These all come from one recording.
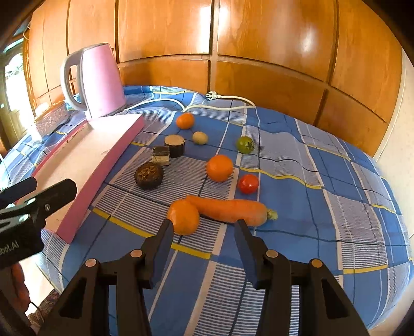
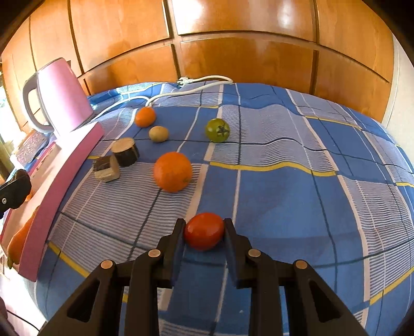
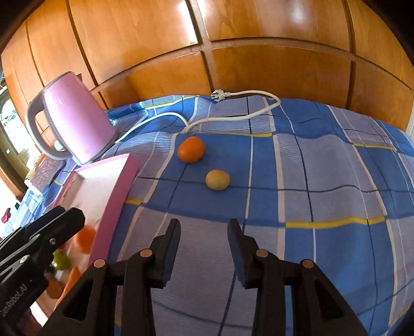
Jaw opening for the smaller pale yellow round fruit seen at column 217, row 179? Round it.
Roughly 3 centimeters.

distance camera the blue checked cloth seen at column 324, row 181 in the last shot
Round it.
About 17 centimeters from the camera.

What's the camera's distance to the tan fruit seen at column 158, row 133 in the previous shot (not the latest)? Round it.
Estimated at 21 centimeters.

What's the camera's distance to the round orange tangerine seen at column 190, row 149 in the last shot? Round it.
Looks like 23 centimeters.

